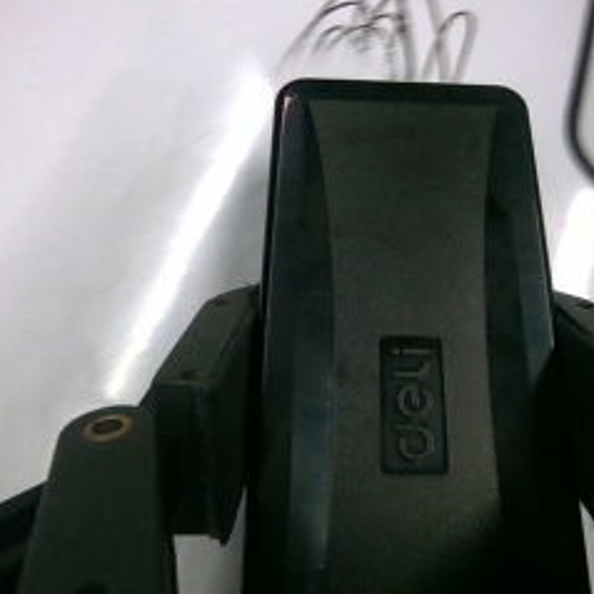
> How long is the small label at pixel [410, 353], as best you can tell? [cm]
1.9 cm
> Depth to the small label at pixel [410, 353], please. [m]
0.080 m
